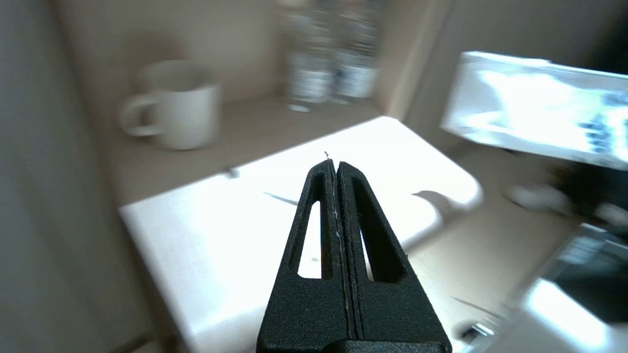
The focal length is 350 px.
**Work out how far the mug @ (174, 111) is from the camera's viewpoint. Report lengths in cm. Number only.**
44.8

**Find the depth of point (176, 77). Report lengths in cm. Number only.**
52.1

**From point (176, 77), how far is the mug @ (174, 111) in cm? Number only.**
10.1

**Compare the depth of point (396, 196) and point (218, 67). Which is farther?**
point (218, 67)

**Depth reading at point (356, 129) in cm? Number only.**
57.7

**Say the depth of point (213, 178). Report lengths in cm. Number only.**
44.3

